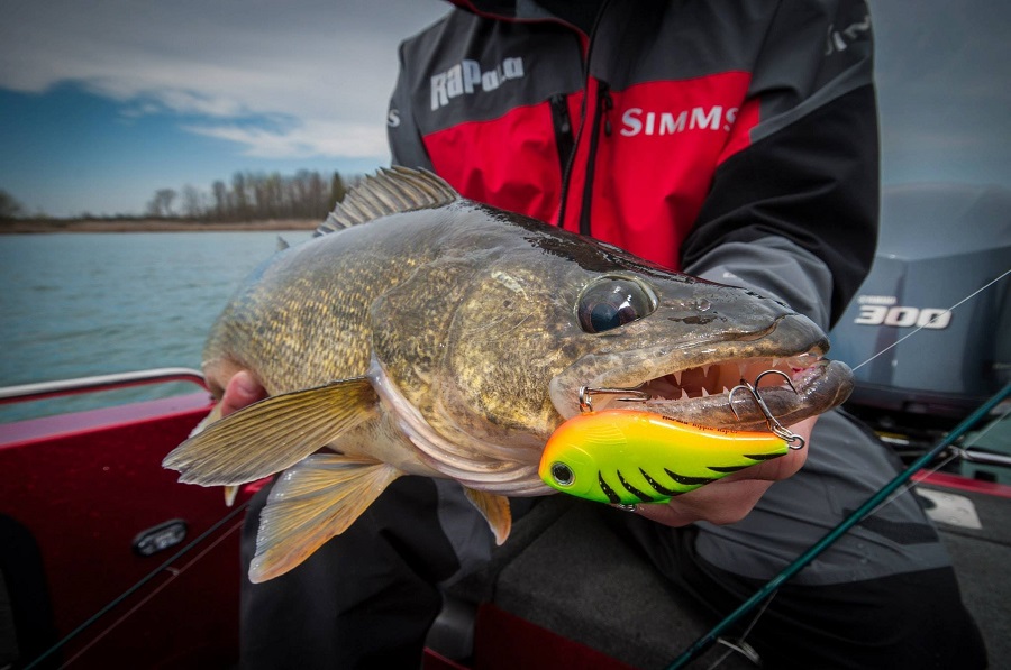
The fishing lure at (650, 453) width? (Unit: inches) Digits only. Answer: 1.1
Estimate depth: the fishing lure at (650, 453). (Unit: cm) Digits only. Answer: 17.2
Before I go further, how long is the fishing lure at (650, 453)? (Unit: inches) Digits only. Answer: 2.7
